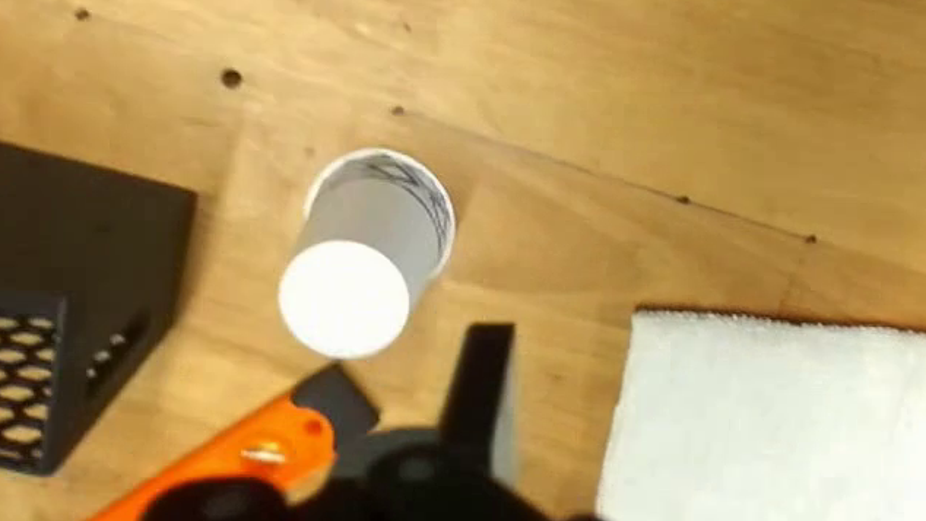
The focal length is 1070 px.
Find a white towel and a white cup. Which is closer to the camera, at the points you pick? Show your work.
White towel: pixel (805, 444), depth ≈ 56.9 cm
White cup: pixel (370, 257), depth ≈ 43.0 cm
Depths: 43.0 < 56.9
Closer: white cup
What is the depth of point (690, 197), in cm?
52.8
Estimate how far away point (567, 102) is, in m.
0.510
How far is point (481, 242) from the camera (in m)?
0.532
